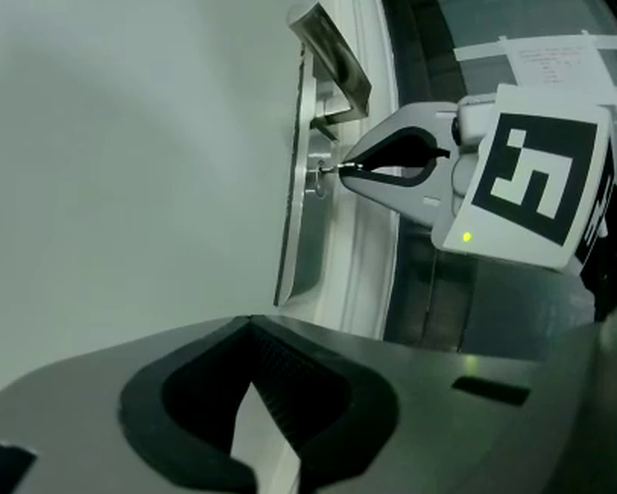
Input: which of the handle at 332,61 and the key at 325,169 does the camera see from farther away
Output: the key
Input: which of the lock plate at 298,196 and the spot at pixel 205,67 does the camera see from farther away
Output: the lock plate at 298,196
Input: which of the spot at pixel 222,256 and the spot at pixel 385,189 does the camera see from farther away
Output: the spot at pixel 385,189
Input: which of the spot at pixel 360,295 and the spot at pixel 433,316 does the camera see from farther away
Output: the spot at pixel 433,316
Input: Depth reading at the spot at pixel 101,298? No need to be exact.
Output: 9 cm
